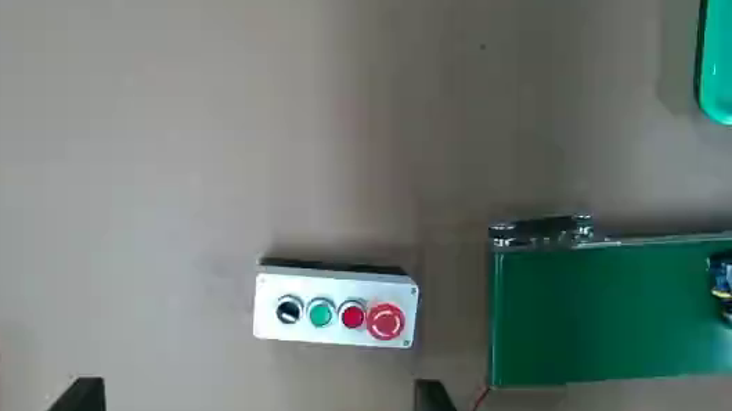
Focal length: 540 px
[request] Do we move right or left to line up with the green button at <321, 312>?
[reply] right
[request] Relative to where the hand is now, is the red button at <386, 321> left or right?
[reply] right
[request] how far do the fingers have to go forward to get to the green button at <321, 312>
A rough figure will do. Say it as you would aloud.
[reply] thirty-nine centimetres
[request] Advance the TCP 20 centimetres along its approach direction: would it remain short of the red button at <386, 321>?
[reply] yes
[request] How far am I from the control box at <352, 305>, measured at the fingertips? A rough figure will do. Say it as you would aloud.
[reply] forty-one centimetres
